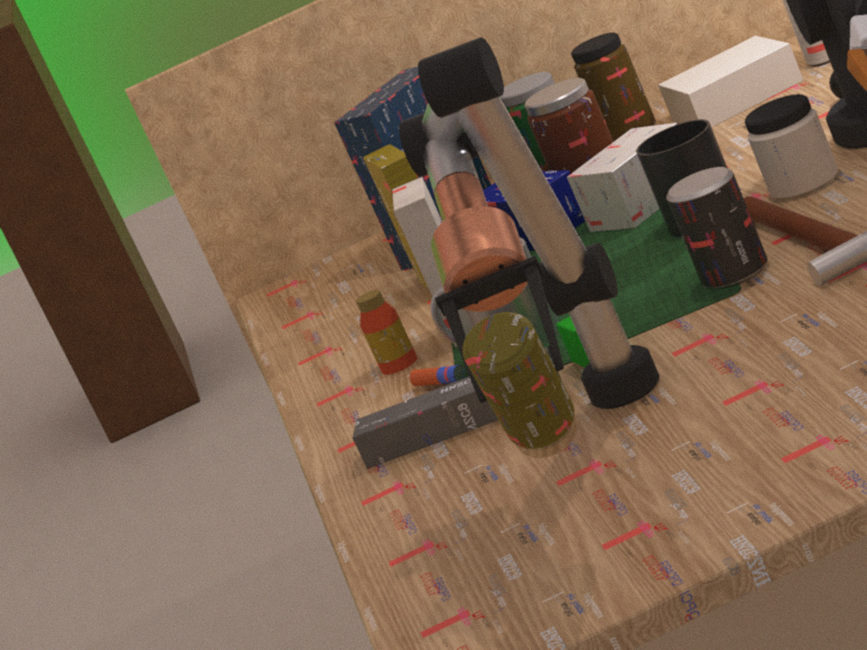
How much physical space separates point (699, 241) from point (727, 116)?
0.61 metres

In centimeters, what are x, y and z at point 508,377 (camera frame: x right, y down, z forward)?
(6.1, 4.3, 189.0)

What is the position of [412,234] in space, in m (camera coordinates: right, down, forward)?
(-0.023, -0.100, 2.569)

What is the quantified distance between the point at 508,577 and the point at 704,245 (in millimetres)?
543

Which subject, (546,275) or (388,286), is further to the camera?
(388,286)

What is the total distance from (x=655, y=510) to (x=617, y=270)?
25.53 inches

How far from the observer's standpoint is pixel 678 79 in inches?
119.96

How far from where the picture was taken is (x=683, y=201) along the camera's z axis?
7.877 ft

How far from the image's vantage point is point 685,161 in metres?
2.59

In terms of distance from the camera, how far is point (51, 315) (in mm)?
5064

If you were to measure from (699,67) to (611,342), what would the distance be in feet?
2.96

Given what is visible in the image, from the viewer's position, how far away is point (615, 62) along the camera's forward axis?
3042 mm

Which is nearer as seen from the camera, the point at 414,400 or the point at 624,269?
the point at 414,400

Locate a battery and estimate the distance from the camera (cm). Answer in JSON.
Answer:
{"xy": [436, 376], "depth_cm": 251.4}

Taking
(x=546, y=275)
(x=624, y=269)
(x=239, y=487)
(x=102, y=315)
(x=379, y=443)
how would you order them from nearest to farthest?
1. (x=546, y=275)
2. (x=379, y=443)
3. (x=624, y=269)
4. (x=239, y=487)
5. (x=102, y=315)

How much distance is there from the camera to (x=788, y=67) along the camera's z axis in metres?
3.00

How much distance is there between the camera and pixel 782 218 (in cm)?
249.1

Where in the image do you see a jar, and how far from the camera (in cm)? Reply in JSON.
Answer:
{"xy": [567, 125], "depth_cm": 287.7}

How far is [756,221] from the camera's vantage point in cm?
256.6
